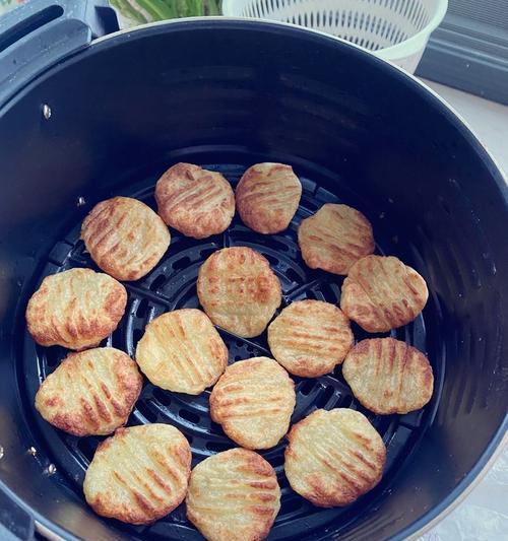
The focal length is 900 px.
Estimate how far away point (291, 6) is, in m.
0.557
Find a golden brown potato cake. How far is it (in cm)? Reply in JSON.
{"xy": [90, 392], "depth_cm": 42.3}
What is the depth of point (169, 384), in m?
0.431
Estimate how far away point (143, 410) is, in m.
0.438
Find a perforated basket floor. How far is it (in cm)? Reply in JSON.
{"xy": [196, 408], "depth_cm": 43.9}
